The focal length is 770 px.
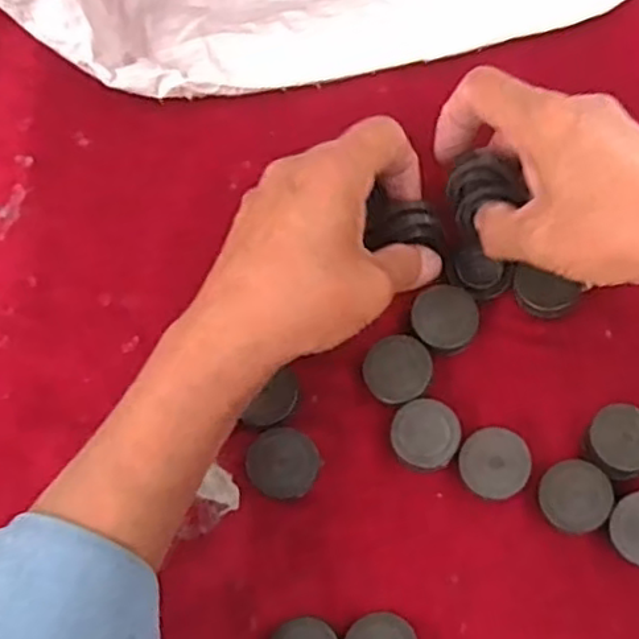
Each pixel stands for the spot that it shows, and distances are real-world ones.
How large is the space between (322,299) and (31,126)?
0.237 metres

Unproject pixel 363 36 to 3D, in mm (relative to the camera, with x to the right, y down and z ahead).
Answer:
(25, -154, 427)

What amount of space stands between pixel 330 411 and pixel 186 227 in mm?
128

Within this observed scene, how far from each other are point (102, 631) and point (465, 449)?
17.0 cm

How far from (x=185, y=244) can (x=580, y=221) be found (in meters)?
0.213

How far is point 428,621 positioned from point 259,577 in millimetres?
82

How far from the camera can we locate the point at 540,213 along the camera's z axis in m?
0.317

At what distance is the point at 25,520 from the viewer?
295mm

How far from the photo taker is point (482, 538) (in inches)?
14.02

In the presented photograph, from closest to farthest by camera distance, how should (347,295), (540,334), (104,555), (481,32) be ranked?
(104,555)
(347,295)
(540,334)
(481,32)

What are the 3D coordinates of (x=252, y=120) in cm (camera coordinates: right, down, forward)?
(-3.5, -10.9, 43.5)

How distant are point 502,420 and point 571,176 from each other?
0.131m

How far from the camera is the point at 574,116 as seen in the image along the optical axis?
30.9 centimetres

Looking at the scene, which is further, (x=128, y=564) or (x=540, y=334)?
(x=540, y=334)

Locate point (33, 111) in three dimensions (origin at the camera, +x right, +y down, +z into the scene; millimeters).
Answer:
(-159, -117, 460)

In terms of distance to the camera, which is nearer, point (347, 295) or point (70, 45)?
point (347, 295)

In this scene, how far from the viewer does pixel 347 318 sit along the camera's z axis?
1.074ft

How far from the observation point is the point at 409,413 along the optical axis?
362mm

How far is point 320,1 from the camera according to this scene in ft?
1.437

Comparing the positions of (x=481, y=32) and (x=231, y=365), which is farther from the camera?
(x=481, y=32)

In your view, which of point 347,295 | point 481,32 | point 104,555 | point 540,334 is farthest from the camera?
point 481,32

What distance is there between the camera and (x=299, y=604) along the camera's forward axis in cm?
36.0

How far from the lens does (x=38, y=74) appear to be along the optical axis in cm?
46.4
